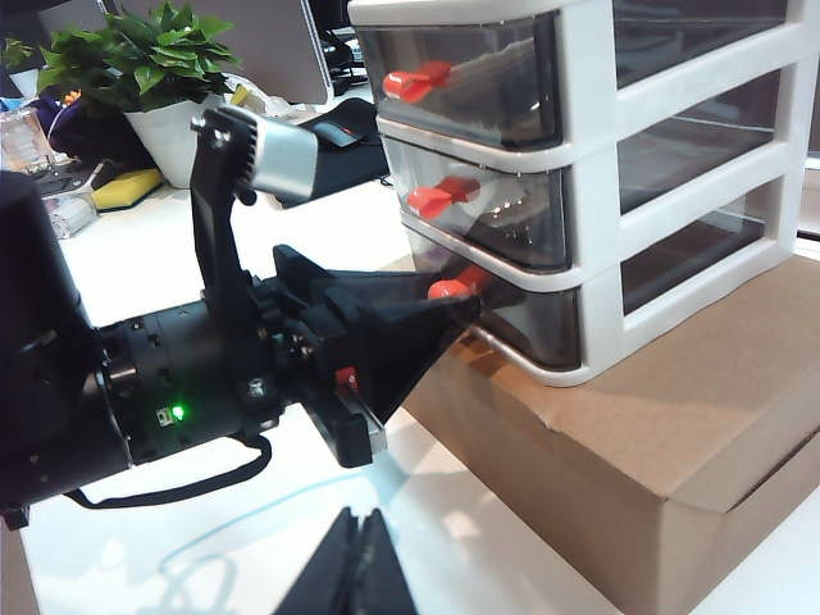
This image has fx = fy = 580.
hand lateral shift for the drawer located at (525,218): right 2 in
tool tip to the drawer located at (525,218) along axis: 6 in
